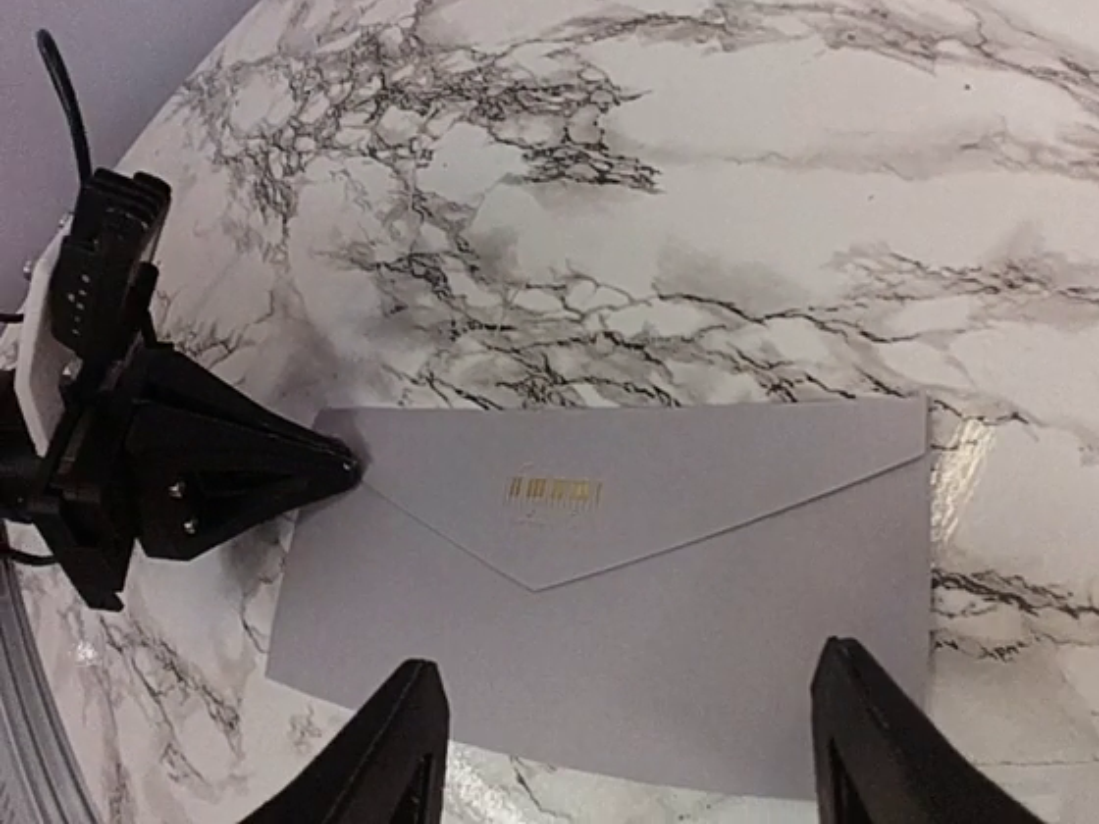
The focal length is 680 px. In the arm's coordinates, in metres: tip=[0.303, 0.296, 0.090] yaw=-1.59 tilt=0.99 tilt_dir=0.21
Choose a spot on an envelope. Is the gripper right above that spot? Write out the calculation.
Envelope: at (625, 583)
Spot straight below the gripper: (720, 685)
Gap right in the image: about -0.027 m
Gap up in the image: about 0.030 m
Image right, in the arm's axes = (cos(yaw), sin(yaw)) = (cos(-1.59), sin(-1.59)) = (-0.019, -1.000)
Image up, in the arm's axes = (-sin(yaw), cos(yaw)) = (1.000, -0.019)
Move = gap right * image right + gap up * image up = -0.027 * (-0.019, -1.000) + 0.030 * (1.000, -0.019) = (0.031, 0.026) m
Target = tip + move = (0.303, 0.296) + (0.031, 0.026) = (0.334, 0.322) m
Distance to move = sqrt(0.031^2 + 0.026^2) = 0.040 m
Lined up (within 0.02 m)? 0.040 >= 0.02, so no
